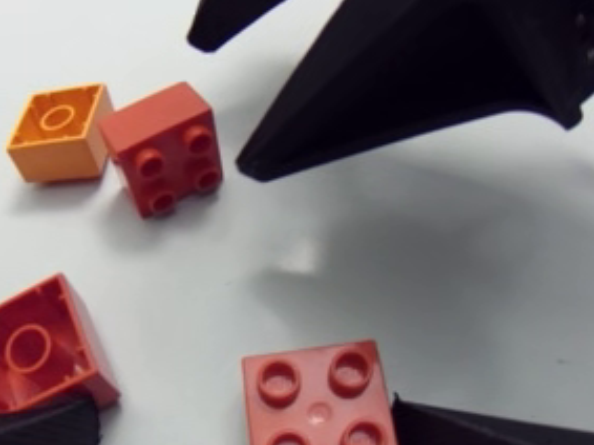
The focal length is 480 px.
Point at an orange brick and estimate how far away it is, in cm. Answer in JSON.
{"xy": [59, 154], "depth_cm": 15.0}
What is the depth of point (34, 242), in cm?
15.3
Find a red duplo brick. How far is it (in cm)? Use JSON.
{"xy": [315, 395], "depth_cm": 10.2}
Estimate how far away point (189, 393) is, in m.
0.123
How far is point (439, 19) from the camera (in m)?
0.081
